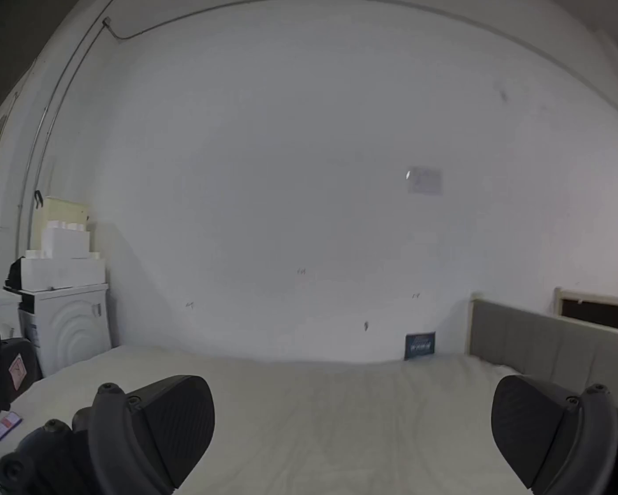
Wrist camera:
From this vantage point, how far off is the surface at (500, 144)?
About 123.4 cm.
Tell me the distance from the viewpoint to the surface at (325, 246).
About 128.0 cm.
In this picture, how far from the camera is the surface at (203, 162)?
About 136.9 cm.
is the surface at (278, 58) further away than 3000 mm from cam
No.
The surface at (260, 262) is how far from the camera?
About 130.0 cm.
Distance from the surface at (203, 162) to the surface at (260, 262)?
About 69.3 cm.
